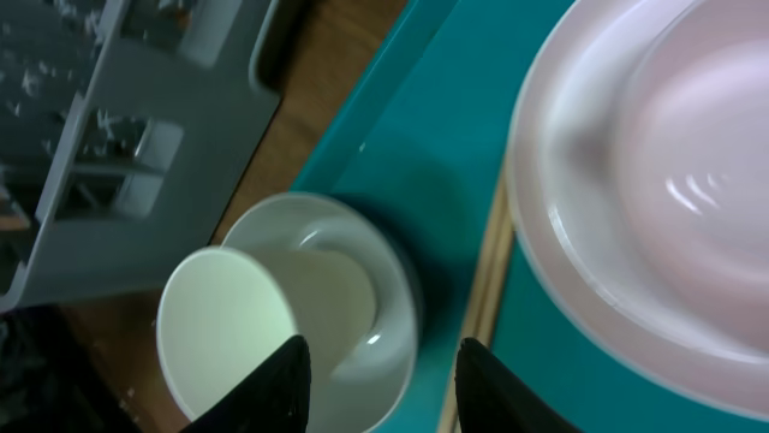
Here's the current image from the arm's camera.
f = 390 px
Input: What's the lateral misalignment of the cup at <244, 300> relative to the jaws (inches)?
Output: 2.1 inches left
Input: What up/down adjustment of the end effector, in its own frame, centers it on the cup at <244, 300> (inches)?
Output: 0.9 inches down
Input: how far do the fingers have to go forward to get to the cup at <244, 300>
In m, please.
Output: 0.052 meters
